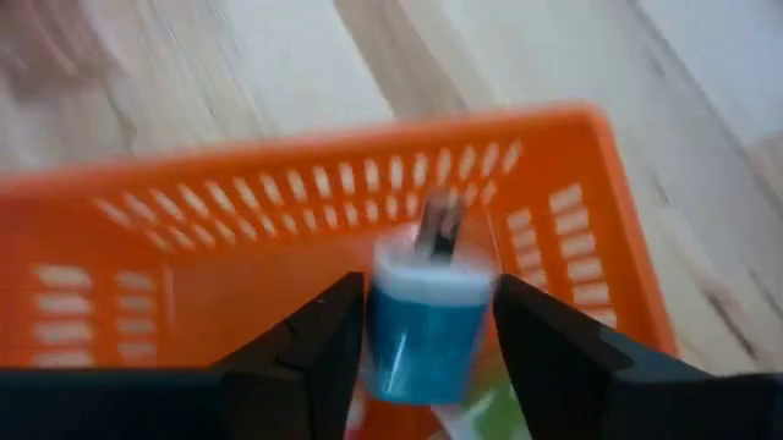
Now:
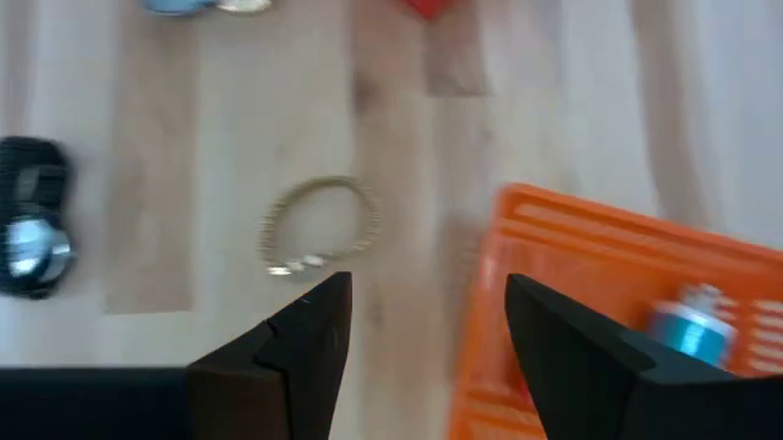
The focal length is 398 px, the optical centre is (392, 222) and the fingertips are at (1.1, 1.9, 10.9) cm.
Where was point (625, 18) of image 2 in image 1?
out of view
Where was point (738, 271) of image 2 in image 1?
[489, 170]
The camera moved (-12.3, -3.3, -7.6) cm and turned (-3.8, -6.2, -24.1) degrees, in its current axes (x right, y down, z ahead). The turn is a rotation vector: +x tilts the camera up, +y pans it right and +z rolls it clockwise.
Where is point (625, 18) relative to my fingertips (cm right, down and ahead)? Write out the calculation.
Match in image 1: out of view, so can't triangulate
Depth by eye ≈ 24.4 cm
Right of the camera ≈ 14.5 cm
Down from the camera ≈ -12.7 cm
From the fingertips = (right, down, depth) - fingertips = (14.5, -12.7, 24.4) - (1.1, 1.9, 10.9) = (13.4, -14.6, 13.5) cm
Between the fingers? no
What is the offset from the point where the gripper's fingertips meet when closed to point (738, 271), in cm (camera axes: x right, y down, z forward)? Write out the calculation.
Match in image 1: (489, 170)
Lens distortion: small
With the camera's turn undone = (489, 170) rotated by (3.8, 6.2, 24.1) degrees = (555, 197)
Shift in x = 555 - 738 = -183 px
Pixels from centre = 555 - 392 = 163 px
Depth = (focal length · move right - pixels from centre · move ahead) / shift = (398 · (-12.3) - 163 · (-7.6)) / (-183) = (-4895.4 - (-1238.8)) / (-183) = -3656.6 / (-183) = 20.0 cm
Right of the camera ≈ 17.6 cm
Down from the camera ≈ 2.5 cm
From the fingertips = (right, down, depth) - fingertips = (17.6, 2.5, 20.0) - (1.1, 1.9, 10.9) = (16.5, 0.6, 9.1) cm
Between the fingers? no
